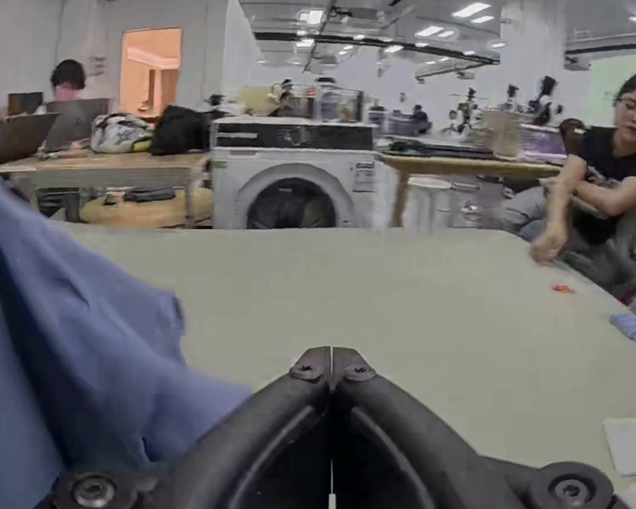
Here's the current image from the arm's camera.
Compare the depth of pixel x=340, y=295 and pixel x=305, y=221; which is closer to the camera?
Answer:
Should be pixel x=340, y=295.
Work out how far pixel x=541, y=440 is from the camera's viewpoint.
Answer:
30 cm from the camera.
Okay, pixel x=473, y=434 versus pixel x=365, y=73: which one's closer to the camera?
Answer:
Going with pixel x=473, y=434.
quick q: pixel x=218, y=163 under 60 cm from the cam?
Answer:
No.
